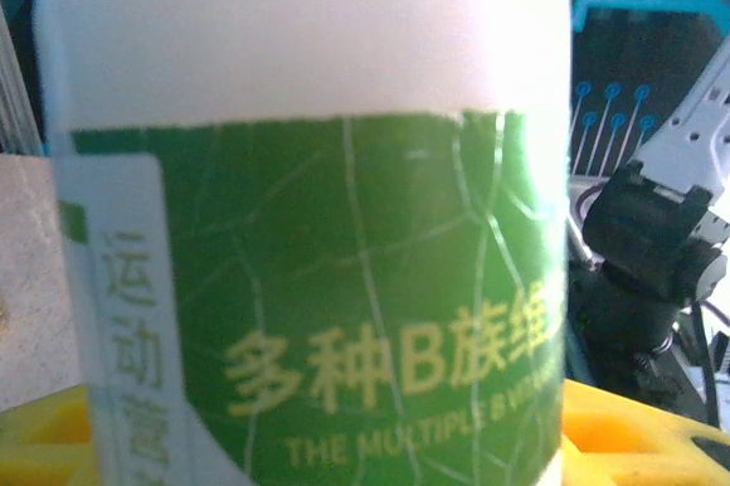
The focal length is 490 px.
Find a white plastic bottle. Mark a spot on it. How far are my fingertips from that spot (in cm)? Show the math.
Where the fingertips would meet: at (340, 383), depth ≈ 9.3 cm
White plastic bottle: at (306, 100), depth ≈ 4.1 cm
Ahead = object depth - fingertip depth = 4.1 - 9.3 = -5.2 cm
Right of the fingertips ≈ -0.4 cm
Down from the fingertips ≈ -4.3 cm
Straight-line distance = √(ahead² + right² + down²) = √((-5.2)² + (-0.4)² + (-4.3)²) = 6.8 cm
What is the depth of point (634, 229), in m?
0.343
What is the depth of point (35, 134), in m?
0.749
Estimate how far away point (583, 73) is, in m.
0.611
